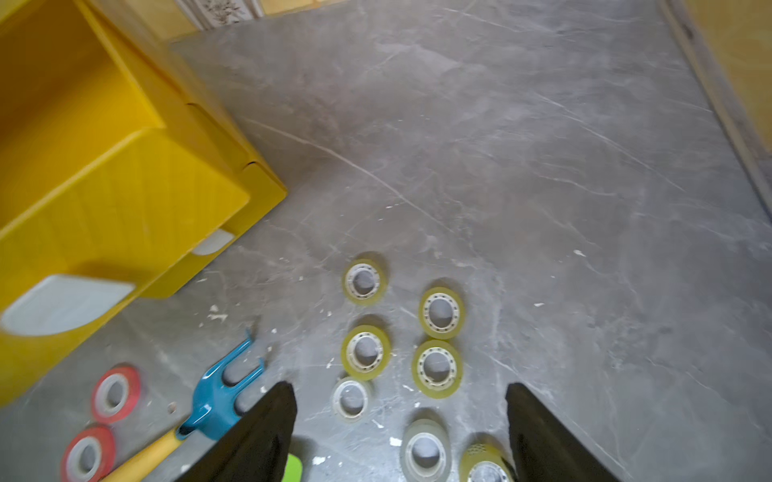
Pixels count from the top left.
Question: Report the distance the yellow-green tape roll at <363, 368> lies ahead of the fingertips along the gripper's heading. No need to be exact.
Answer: 13 centimeters

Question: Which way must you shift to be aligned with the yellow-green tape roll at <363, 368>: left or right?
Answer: left

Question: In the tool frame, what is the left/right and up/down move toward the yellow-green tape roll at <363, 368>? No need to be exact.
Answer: left: 3 centimeters and down: 14 centimeters

